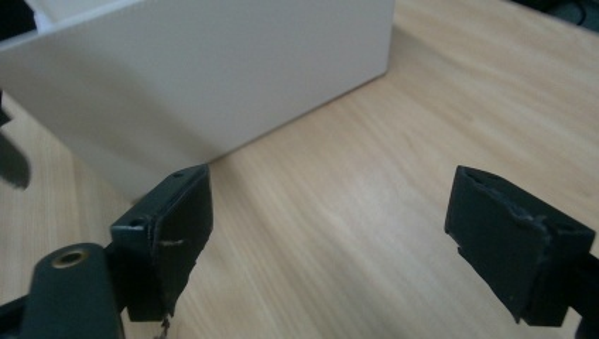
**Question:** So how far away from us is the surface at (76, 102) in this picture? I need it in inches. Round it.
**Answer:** That's 7 in.

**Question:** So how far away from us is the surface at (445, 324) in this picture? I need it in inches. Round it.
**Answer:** That's 7 in.

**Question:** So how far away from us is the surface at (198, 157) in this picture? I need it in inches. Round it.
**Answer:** That's 11 in.

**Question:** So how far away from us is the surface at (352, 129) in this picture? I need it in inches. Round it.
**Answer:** That's 11 in.

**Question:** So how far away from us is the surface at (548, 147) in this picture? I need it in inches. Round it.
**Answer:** That's 10 in.

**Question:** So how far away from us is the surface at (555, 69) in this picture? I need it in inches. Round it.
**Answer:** That's 12 in.

